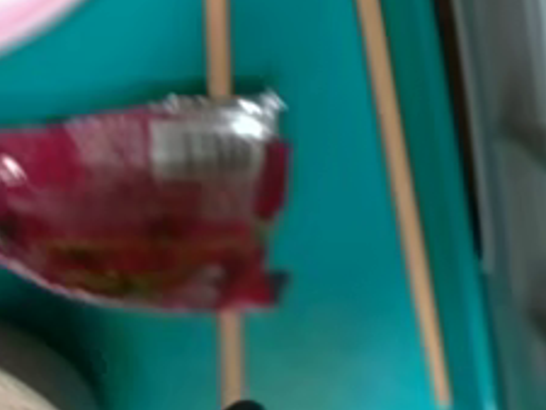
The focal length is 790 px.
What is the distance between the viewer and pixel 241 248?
0.770 feet

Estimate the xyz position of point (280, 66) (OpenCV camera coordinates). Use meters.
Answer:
(0.003, -0.043, 0.253)

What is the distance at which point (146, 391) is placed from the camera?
11.16 inches

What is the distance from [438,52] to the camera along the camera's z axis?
238mm

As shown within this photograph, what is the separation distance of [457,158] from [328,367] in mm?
87

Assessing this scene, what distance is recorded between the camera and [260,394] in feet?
0.929

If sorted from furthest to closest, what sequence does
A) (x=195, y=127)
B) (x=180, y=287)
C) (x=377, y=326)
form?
(x=377, y=326)
(x=195, y=127)
(x=180, y=287)

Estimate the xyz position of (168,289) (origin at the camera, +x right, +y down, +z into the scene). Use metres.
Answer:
(-0.027, 0.023, 0.231)

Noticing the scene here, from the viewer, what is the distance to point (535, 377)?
0.219 metres

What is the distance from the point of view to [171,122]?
25.3 centimetres

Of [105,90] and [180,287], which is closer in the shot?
[180,287]

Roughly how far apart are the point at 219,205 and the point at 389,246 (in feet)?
0.195

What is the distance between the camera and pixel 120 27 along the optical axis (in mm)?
251

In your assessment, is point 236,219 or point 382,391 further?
point 382,391

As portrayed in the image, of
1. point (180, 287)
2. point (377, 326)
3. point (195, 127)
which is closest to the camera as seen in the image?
point (180, 287)

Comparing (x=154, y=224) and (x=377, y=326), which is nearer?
(x=154, y=224)

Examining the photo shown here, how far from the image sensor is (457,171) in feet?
0.811

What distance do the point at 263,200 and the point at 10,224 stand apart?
7.1 cm

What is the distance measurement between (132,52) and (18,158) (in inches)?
1.76

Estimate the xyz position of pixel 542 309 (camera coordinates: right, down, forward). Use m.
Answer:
(0.068, 0.027, 0.193)

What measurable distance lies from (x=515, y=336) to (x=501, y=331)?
0.059ft

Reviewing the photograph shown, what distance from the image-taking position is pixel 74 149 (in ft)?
0.837
